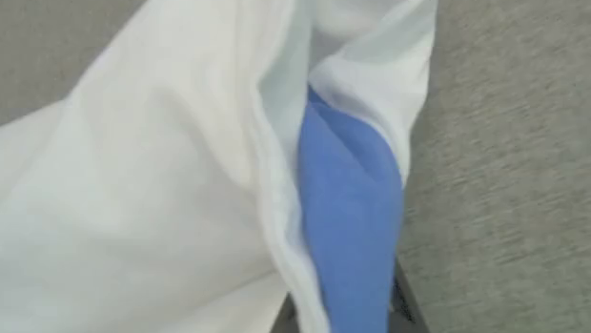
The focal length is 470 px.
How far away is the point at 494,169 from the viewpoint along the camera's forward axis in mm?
104

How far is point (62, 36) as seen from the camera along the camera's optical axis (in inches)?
7.31

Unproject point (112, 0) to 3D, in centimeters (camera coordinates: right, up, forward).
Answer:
(-6.5, 5.9, 18.0)

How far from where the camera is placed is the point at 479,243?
100mm

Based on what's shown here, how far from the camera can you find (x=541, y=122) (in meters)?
0.103

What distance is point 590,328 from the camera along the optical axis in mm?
87

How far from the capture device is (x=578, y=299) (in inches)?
3.52

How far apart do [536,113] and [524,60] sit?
1.4cm

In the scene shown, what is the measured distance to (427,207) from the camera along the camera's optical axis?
107 mm

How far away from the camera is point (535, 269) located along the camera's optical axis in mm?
94

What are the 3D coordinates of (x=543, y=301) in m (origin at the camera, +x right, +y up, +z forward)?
(0.051, -0.028, 0.092)

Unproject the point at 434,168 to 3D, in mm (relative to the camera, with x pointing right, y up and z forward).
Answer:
(33, -1, 110)

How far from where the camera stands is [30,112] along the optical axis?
17.8cm
